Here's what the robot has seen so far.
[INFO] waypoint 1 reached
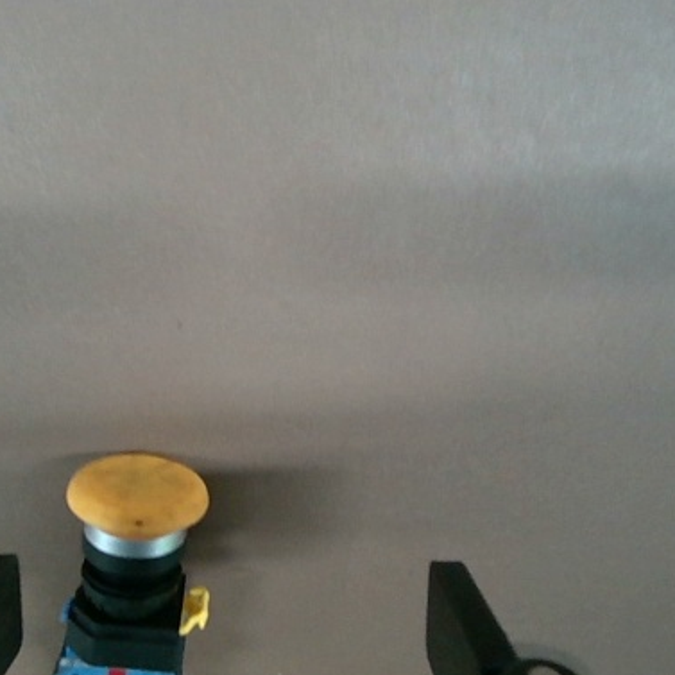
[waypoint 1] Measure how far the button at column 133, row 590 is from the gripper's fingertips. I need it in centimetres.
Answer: I'd put it at 3.9 centimeters.
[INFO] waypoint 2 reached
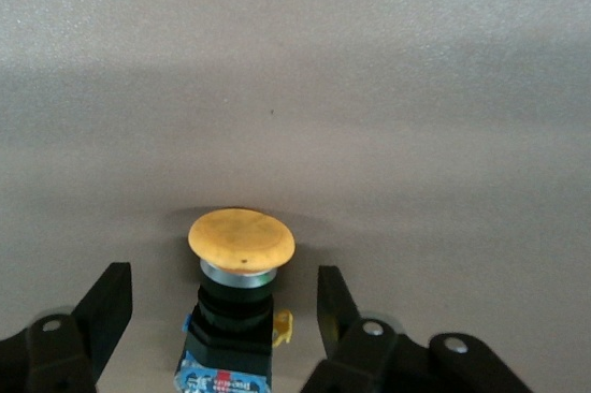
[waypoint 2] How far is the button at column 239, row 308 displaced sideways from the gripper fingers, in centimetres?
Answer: Just about 0.6 centimeters right.
